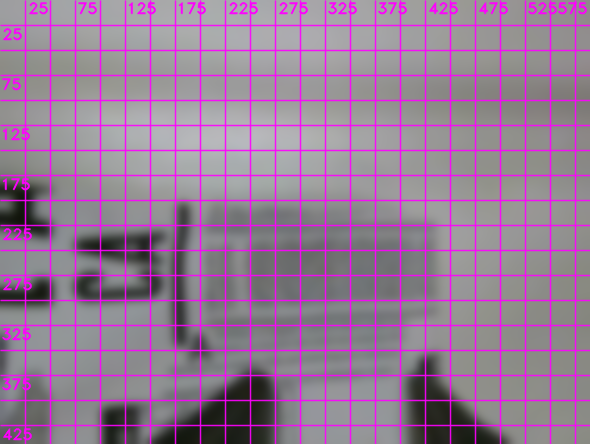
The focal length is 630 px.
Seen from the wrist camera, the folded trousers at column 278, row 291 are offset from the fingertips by 1.5in to the left.
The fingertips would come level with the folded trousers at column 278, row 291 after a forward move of 5.4in.
